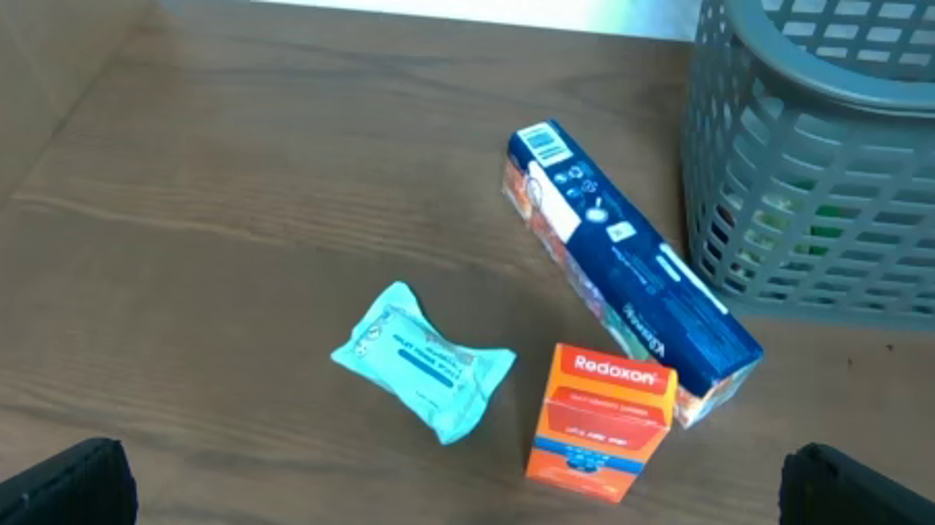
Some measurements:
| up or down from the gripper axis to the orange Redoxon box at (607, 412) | Down. |
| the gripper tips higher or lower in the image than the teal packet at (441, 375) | Lower. |
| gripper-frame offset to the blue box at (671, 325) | Right by 15.2 centimeters / down by 18.9 centimeters / forward by 32.5 centimeters. |
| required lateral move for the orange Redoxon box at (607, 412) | Right. |
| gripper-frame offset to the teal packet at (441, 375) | Left by 0.9 centimeters / down by 23.1 centimeters / forward by 32.4 centimeters. |
